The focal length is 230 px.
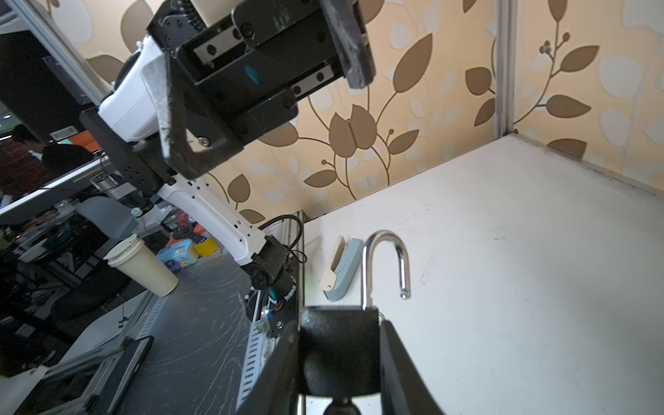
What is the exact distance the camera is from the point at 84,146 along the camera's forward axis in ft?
2.22

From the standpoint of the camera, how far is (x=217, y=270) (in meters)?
0.74

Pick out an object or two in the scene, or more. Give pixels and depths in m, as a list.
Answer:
- black padlock (339, 345): 0.088 m

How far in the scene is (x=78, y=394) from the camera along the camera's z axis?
1.877ft

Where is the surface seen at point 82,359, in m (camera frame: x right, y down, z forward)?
(-0.706, 0.403, 0.637)

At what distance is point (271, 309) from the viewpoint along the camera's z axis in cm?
52.4

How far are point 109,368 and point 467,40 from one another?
1.23m

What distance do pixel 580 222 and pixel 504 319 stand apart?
0.25m

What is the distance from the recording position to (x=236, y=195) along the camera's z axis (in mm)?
772

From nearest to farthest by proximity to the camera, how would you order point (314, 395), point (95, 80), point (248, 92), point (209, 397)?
point (314, 395)
point (248, 92)
point (209, 397)
point (95, 80)

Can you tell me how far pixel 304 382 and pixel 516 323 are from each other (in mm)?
407

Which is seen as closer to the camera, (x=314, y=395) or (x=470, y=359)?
(x=314, y=395)

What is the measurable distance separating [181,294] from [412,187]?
77.0cm

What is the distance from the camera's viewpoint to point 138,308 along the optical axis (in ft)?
2.46

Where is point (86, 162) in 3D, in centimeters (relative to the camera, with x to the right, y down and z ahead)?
(-75.1, -11.0, 68.8)

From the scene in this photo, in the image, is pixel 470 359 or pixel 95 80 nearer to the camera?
pixel 470 359

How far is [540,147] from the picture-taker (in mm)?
639

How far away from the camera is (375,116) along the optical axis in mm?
711
